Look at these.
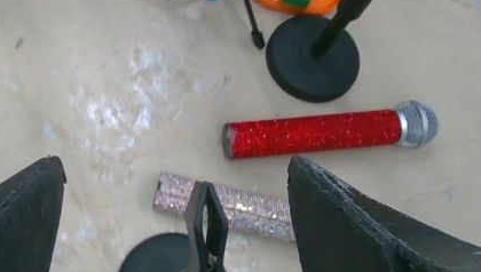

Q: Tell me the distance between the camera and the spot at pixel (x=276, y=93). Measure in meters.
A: roughly 0.576 m
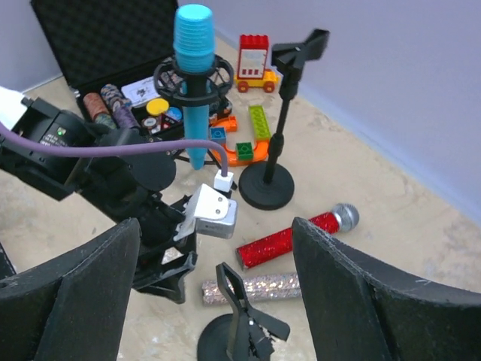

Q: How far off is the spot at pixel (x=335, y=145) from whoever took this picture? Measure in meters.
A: roughly 0.731 m
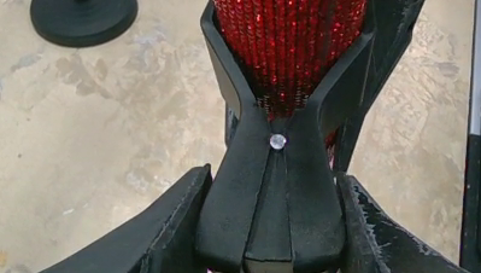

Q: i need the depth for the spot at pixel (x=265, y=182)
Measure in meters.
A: roughly 0.126 m
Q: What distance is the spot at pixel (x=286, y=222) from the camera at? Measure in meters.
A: roughly 0.119 m
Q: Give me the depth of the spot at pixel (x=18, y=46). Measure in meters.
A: roughly 0.552 m
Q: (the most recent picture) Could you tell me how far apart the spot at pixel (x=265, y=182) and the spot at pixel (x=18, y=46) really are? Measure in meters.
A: roughly 0.495 m
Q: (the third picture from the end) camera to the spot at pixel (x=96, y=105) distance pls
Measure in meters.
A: roughly 0.527 m
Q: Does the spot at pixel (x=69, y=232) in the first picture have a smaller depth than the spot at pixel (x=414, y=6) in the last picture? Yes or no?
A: no
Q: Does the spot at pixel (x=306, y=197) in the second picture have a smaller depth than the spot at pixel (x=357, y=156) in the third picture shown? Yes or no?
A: no
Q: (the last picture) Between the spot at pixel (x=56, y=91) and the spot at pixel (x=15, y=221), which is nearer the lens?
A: the spot at pixel (x=15, y=221)
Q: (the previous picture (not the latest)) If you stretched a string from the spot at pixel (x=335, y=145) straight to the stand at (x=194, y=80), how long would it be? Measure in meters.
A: roughly 0.452 m
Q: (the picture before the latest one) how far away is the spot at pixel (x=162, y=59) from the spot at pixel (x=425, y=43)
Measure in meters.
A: roughly 0.559 m
